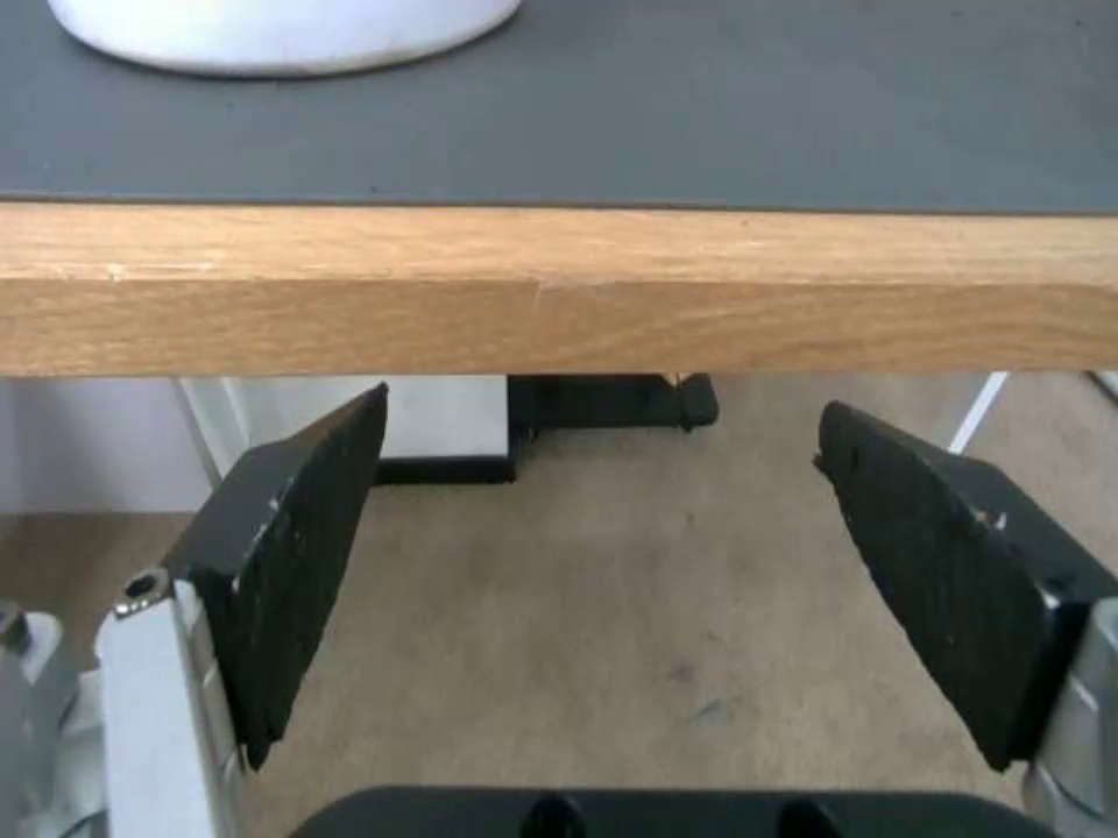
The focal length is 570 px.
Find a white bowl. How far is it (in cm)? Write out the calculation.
Pixel: (196, 36)
Edges: (77, 37), (473, 37)
Size in pixels = 473 - 77 = 396 px
Real size ≈ 13.0 cm
Distance from the camera = focal length · real size / size in pixels = 570 · 13.0 / 396 = 18.7 cm
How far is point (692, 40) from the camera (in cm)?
22.9
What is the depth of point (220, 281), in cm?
12.6
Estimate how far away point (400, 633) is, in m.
0.946
